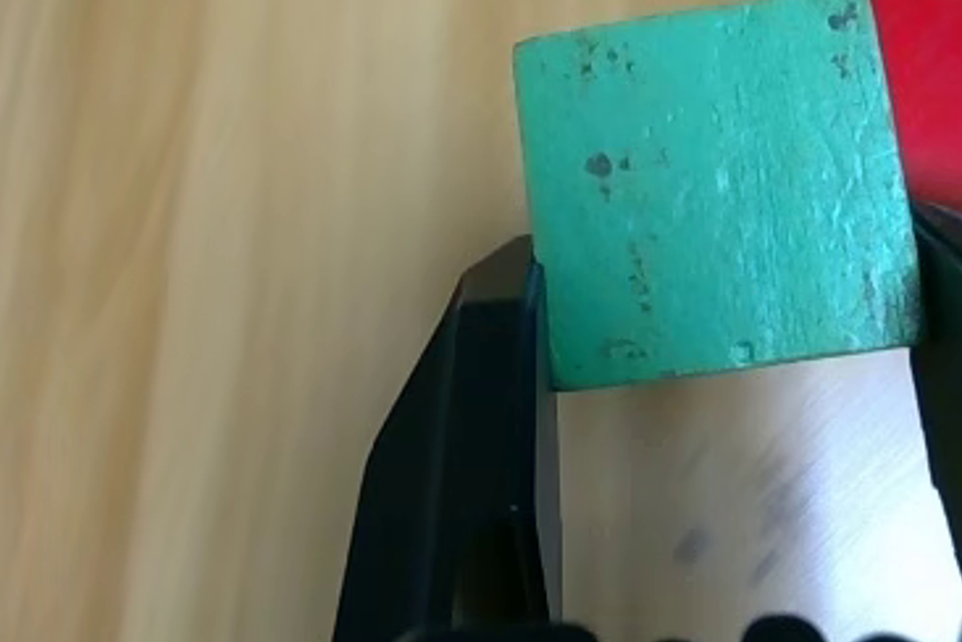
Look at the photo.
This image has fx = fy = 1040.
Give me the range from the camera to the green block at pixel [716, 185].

~11.8 cm

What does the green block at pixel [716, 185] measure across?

~4.2 cm

